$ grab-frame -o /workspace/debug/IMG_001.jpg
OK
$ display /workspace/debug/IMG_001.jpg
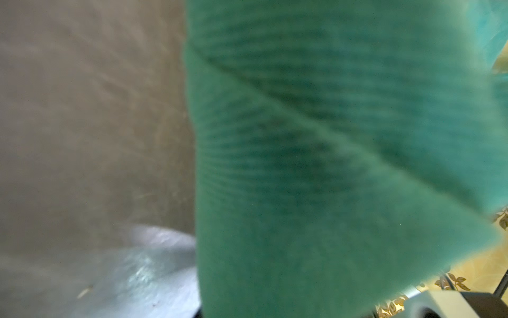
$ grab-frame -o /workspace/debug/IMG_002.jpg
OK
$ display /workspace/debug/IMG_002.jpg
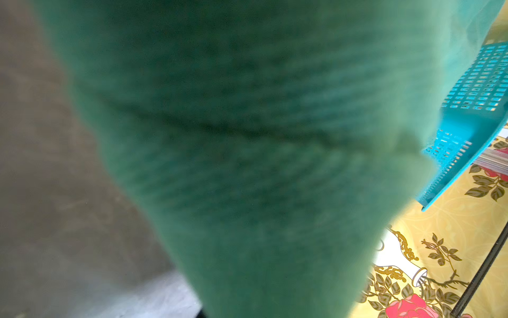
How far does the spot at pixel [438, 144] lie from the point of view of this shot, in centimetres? 36.7 centimetres.
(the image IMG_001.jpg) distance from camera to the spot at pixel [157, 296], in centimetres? 7.7 centimetres.
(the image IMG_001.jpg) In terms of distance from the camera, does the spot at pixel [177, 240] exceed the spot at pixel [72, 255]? Yep.
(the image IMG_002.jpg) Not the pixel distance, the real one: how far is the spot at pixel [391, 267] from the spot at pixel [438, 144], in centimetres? 48.8 centimetres.
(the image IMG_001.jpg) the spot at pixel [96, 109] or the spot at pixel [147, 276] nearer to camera The spot at pixel [96, 109].
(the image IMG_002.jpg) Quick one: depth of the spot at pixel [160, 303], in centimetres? 8.3 centimetres.
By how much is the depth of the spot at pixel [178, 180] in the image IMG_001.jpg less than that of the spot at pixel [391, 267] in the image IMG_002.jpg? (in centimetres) 57.0 centimetres.
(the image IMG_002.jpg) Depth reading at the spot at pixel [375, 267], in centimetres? 65.6 centimetres.
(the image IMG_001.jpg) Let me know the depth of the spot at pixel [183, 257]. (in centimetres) 7.6 centimetres.
